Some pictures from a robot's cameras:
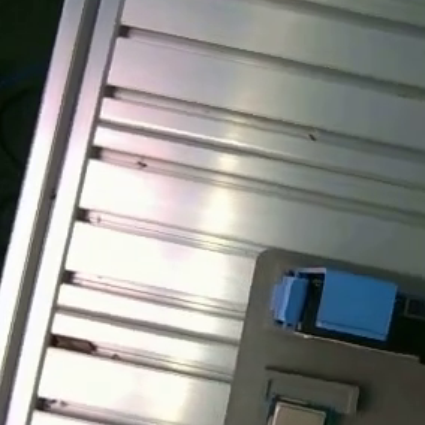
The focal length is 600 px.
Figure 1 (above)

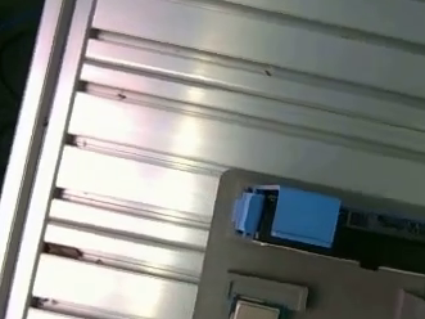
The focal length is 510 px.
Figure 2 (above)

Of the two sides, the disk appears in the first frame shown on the right.
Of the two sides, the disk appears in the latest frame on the right.
